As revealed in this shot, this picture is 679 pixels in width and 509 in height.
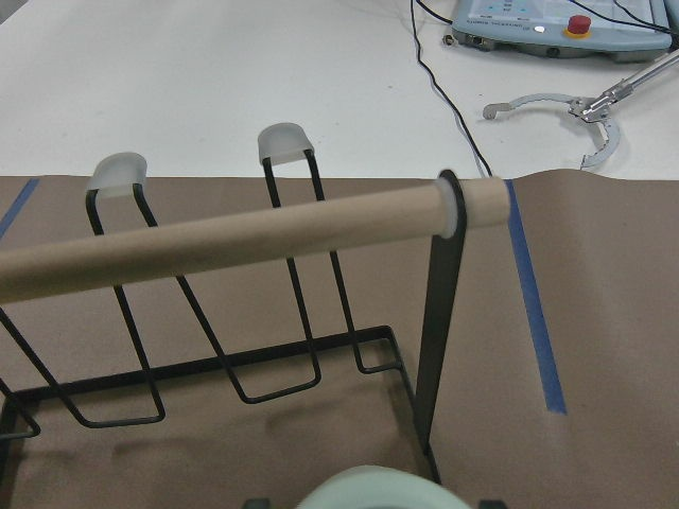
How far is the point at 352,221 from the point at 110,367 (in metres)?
0.236

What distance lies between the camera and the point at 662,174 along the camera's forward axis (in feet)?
1.783

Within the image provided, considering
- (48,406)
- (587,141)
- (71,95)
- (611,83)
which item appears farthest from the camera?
(71,95)

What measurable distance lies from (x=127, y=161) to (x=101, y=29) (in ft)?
2.764

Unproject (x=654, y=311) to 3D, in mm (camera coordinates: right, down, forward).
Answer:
(199, 34, 311)

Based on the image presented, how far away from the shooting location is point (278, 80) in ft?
2.353

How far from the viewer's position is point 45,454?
0.270 m

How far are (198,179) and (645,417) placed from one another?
1.172 ft

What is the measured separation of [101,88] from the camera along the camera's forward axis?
730 millimetres

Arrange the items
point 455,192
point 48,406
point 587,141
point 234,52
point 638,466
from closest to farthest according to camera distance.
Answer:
1. point 455,192
2. point 638,466
3. point 48,406
4. point 587,141
5. point 234,52

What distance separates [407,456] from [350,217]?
17.3 centimetres

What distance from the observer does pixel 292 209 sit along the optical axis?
136 millimetres

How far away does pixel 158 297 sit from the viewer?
338 mm

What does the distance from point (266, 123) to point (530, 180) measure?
0.374m

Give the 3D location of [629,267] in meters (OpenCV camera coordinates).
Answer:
(0.197, 0.007, 0.335)

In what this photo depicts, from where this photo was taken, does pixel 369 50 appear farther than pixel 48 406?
Yes

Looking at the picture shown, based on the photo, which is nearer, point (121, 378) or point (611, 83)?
point (121, 378)

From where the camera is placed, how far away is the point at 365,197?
0.138 metres

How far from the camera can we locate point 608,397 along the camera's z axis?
277mm

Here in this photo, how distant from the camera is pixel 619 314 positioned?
0.312m

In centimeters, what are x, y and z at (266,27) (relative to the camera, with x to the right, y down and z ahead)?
(-12.3, -38.8, 83.0)

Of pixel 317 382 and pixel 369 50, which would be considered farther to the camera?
pixel 369 50

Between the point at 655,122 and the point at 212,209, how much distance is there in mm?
547
